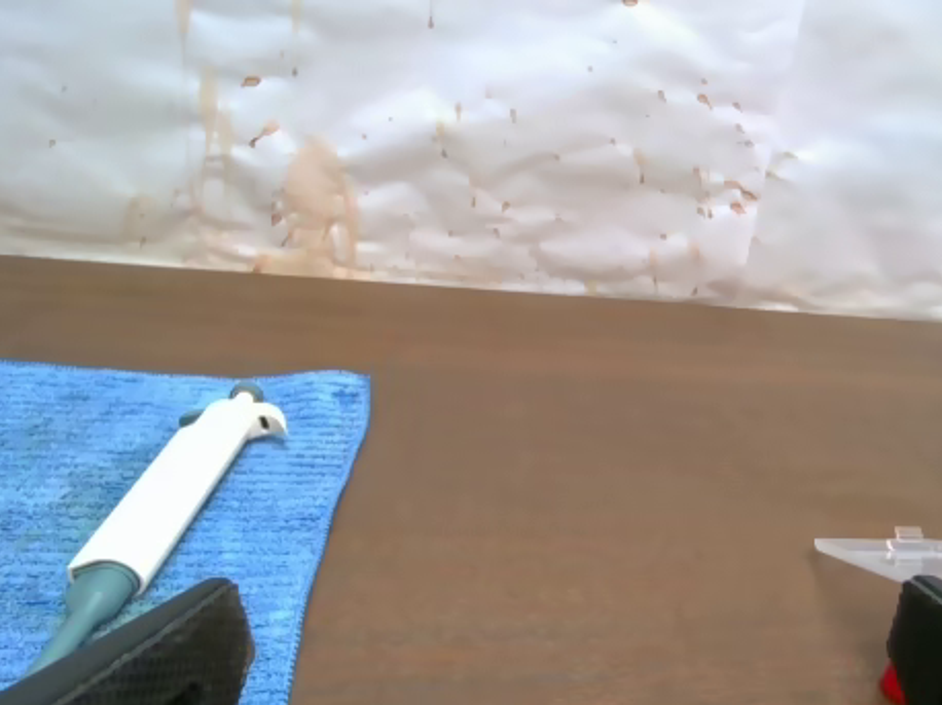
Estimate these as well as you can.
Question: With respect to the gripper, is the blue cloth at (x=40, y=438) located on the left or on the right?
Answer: left

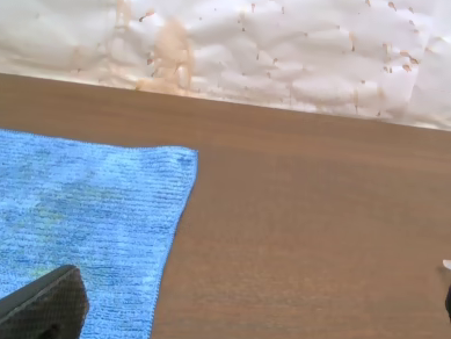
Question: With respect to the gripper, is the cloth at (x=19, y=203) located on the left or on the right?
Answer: left

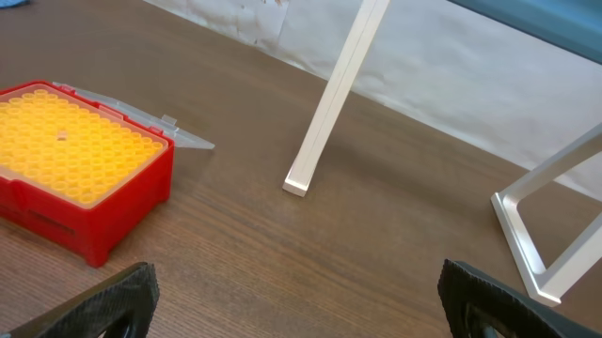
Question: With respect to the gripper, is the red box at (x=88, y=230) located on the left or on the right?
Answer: left

